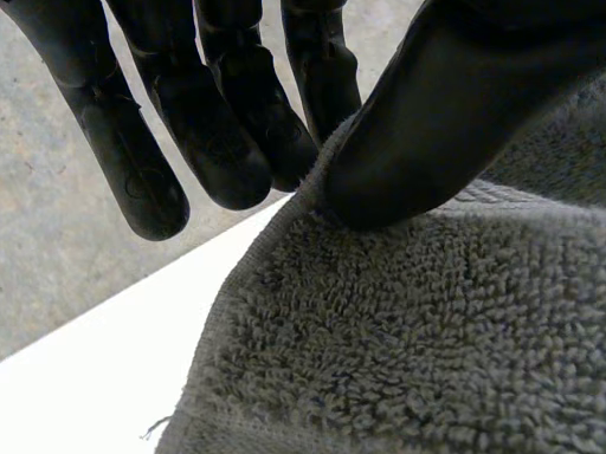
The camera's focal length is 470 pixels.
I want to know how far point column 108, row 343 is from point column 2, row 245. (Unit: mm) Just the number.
189
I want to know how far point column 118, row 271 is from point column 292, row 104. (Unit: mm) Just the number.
313
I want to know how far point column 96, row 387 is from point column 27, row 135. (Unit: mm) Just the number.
303
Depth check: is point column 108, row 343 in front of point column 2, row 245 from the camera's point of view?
yes
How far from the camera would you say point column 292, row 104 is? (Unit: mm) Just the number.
636
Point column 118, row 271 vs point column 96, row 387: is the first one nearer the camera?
no
